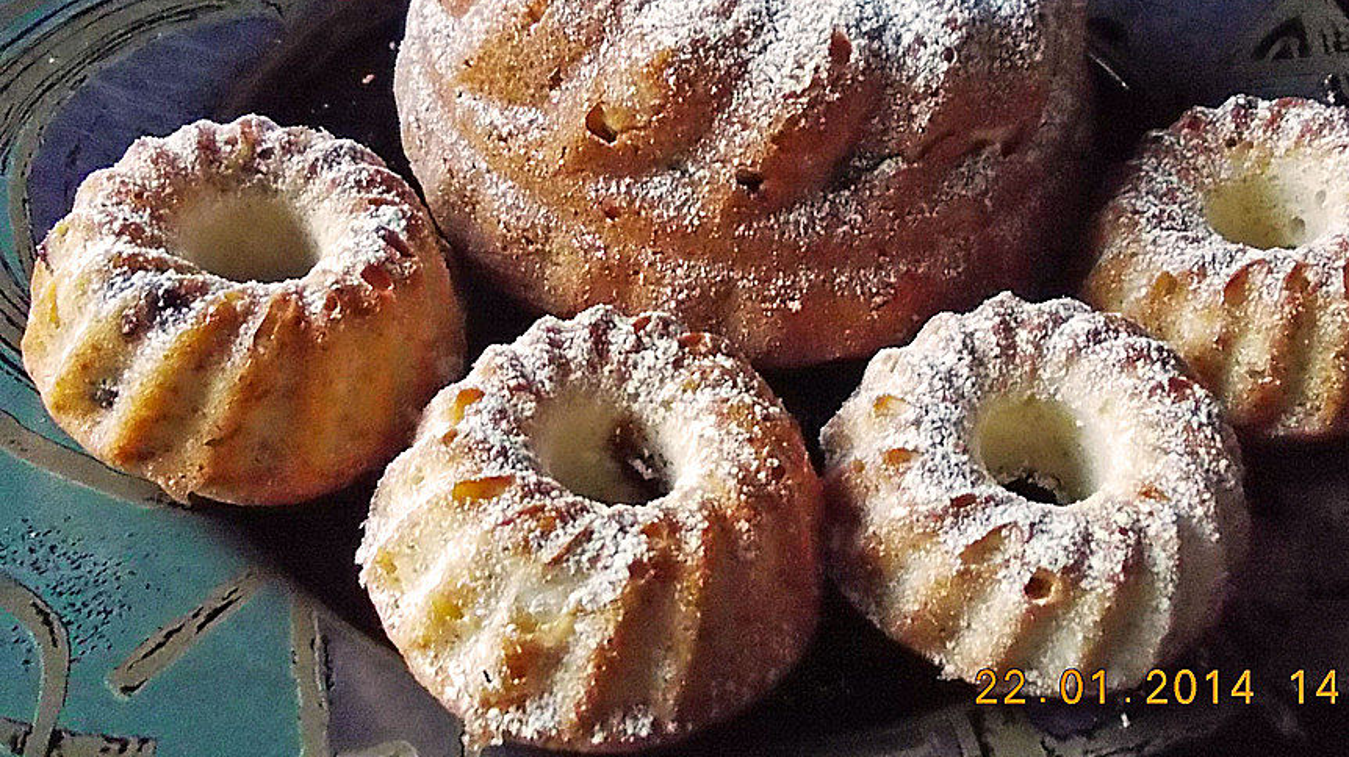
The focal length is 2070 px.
Compare the depth of the spot at pixel [1057, 280] and the spot at pixel [254, 593]. Which is farther?
Answer: spot at pixel [1057, 280]
What is the distance between the camera and the mini bundt cake located at [241, 312] in centimetres?
Answer: 34.4
I'm wondering how far the spot at pixel [254, 593] is from the spot at pixel [172, 210]. Give it in centimetres.
Answer: 6.8
From where this photo was taken, how far away is the spot at pixel [978, 104] in centimetres?
Answer: 37.1
Distance, the spot at pixel [1057, 280] to the mini bundt cake located at [241, 312] in centimetres?
Answer: 15.6
